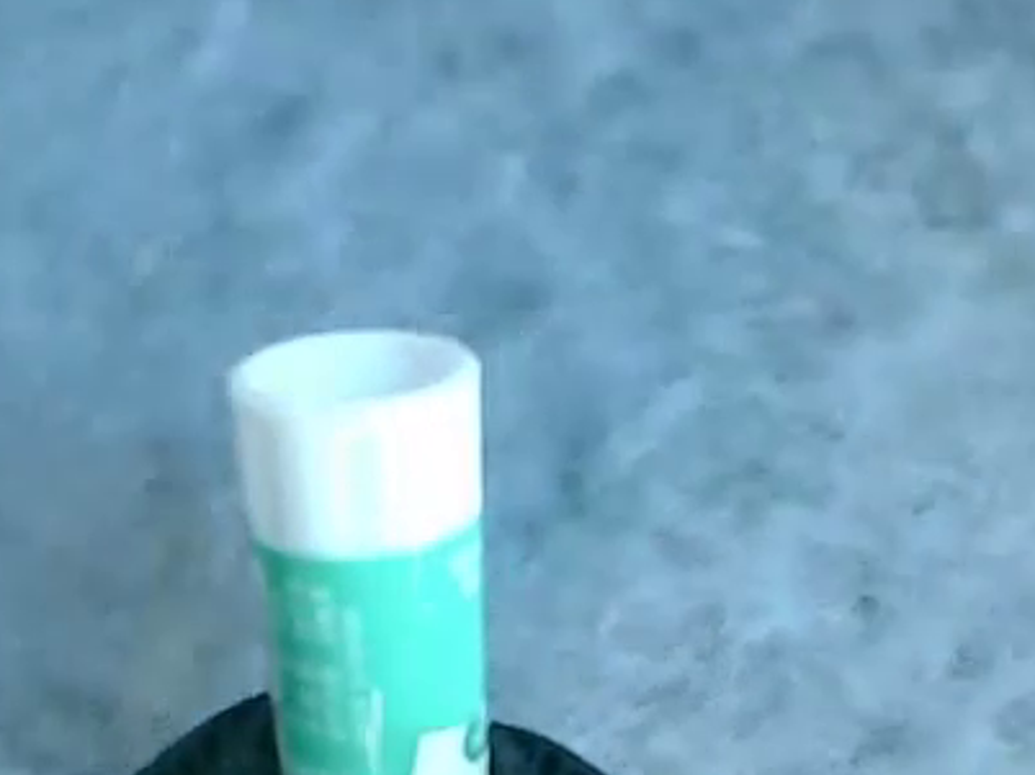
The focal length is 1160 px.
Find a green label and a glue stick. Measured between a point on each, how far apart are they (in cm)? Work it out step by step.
Green label: at (379, 637), depth ≈ 10.2 cm
Glue stick: at (356, 423), depth ≈ 9.4 cm
Offset across the image ≈ 1.8 cm
Depth offset = 10.2 − 9.4 = 0.8 cm
Distance = √(offset across the image² + depth offset²) = √(1.8² + 0.8²) = 2.0 cm
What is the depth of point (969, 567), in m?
0.141
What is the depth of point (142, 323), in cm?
13.2
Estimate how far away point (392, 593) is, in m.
0.100
